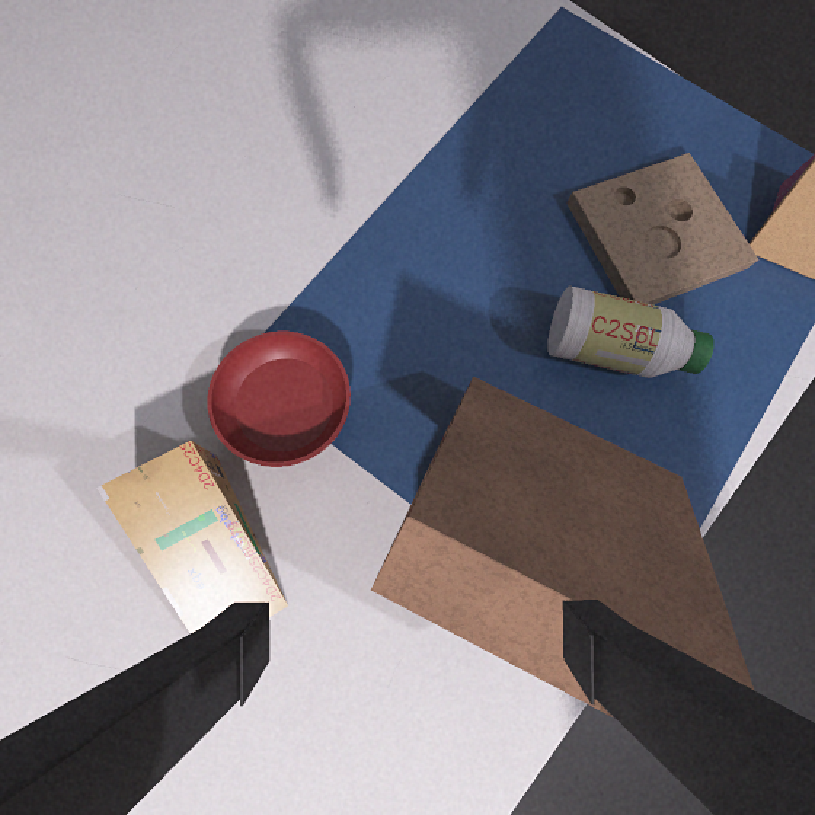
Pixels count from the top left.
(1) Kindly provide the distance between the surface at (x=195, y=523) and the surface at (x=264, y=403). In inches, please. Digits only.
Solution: 3.7
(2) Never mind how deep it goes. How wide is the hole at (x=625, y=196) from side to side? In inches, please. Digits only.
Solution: 0.7
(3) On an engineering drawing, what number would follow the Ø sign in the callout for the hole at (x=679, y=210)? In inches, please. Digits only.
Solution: 0.8
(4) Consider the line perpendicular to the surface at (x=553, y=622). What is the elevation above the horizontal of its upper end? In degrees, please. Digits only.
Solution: 45
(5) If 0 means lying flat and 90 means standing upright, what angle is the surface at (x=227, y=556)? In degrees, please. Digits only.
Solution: 24
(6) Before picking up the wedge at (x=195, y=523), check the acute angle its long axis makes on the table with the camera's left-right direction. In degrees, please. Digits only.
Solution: 61
